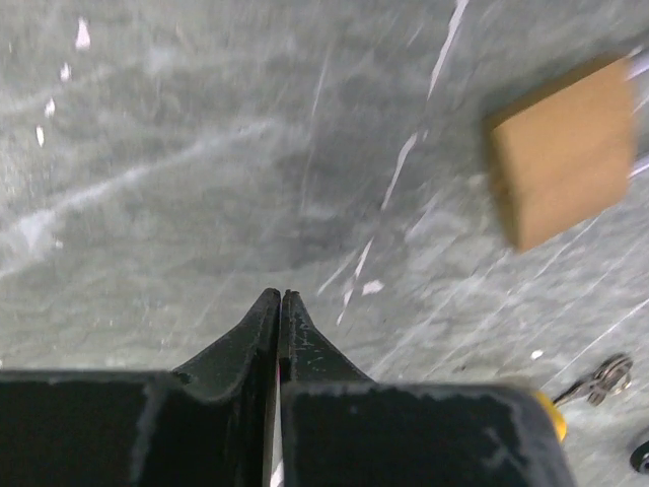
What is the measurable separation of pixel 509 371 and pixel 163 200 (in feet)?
0.642

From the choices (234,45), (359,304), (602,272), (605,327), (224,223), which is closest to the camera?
(234,45)

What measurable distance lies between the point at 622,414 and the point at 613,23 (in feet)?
0.832

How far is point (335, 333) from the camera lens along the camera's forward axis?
0.187 m

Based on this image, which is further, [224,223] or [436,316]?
[436,316]

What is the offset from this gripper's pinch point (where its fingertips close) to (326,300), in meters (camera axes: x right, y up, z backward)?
(0.015, -0.005, -0.028)

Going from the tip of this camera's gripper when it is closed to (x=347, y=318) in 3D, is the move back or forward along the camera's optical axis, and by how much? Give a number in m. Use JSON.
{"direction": "forward", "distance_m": 0.036}

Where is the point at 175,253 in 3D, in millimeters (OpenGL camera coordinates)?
(-51, -3, -148)

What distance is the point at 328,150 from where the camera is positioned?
14.3 cm

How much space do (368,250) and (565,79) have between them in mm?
86

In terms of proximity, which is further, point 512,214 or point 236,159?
point 512,214

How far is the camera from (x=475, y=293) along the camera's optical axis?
196 mm

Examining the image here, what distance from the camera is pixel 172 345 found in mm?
169

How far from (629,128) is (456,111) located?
58 millimetres

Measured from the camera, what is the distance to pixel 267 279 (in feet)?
0.537

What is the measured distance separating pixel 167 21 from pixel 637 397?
333 millimetres

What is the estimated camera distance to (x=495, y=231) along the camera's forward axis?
18.0cm

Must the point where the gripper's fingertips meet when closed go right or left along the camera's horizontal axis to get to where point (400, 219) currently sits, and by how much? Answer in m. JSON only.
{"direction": "right", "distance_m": 0.042}

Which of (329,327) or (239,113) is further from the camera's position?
(329,327)

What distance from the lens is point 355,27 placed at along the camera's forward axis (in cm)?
12.6

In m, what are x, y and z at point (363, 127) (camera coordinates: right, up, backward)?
(0.012, 0.037, -0.142)

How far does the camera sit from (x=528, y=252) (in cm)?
19.1

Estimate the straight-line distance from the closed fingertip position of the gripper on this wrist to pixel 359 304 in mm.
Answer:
45

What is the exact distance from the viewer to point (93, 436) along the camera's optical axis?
3.1cm

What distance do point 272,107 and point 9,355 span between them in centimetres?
13.1

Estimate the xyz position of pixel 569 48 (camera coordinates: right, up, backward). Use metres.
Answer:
(0.080, 0.064, -0.146)

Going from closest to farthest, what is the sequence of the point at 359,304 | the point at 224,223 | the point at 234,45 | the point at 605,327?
the point at 234,45 < the point at 224,223 < the point at 359,304 < the point at 605,327
